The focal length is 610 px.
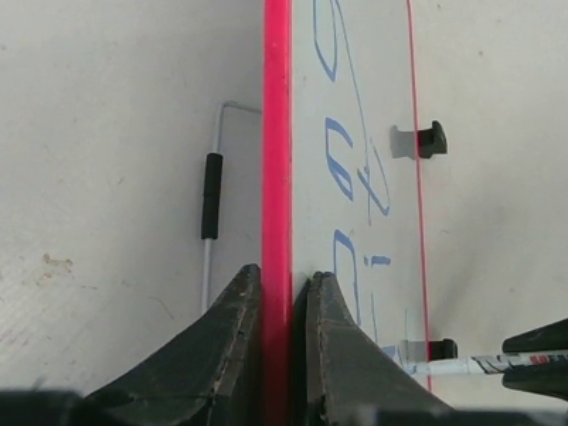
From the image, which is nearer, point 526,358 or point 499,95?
point 526,358

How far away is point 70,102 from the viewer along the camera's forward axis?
358 millimetres

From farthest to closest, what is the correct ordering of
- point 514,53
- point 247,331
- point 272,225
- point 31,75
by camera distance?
point 514,53 → point 31,75 → point 272,225 → point 247,331

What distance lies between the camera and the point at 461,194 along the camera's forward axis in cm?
47.0

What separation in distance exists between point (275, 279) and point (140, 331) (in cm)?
23.8

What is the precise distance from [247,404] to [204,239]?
28.9 cm

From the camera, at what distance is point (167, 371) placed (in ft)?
0.28

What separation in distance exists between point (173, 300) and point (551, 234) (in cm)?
32.5

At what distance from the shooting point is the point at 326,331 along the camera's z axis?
10.0 centimetres

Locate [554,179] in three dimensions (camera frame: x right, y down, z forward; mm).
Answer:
(235, -29, 521)

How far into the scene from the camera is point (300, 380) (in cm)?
8.1

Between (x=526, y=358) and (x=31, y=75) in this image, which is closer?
(x=526, y=358)

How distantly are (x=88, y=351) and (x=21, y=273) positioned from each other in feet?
0.18

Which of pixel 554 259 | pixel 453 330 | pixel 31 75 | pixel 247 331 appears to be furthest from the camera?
pixel 554 259

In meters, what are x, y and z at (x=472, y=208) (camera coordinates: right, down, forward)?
(0.147, -0.003, 0.472)

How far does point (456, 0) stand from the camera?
52.0 cm

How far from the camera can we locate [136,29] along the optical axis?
0.39 meters

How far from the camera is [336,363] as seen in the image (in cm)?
8.7

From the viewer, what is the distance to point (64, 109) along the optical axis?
35.7 centimetres

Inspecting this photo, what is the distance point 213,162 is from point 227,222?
1.53 inches

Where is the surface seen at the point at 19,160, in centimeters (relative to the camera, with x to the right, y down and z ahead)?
(-14.4, -2.9, 33.9)

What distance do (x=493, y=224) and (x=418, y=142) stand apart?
9.6 cm

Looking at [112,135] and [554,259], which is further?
[554,259]
